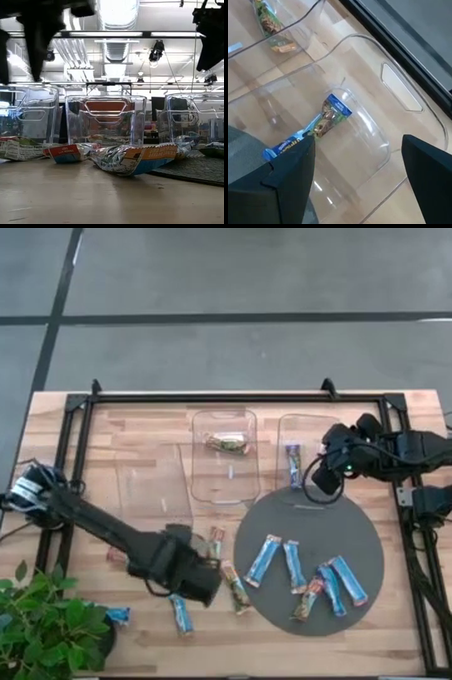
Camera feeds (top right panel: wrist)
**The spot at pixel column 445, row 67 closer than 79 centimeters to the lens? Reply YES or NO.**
NO

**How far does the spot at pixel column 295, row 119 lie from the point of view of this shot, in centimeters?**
Somewhere near 30.4 centimeters.

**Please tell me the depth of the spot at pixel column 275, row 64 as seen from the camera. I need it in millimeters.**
About 327 millimeters from the camera.

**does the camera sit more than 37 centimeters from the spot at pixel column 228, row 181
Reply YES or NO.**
NO

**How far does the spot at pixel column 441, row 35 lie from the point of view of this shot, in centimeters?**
Maybe 176.7 centimeters.

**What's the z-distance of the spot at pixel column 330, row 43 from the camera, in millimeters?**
It's roughly 365 millimeters from the lens.

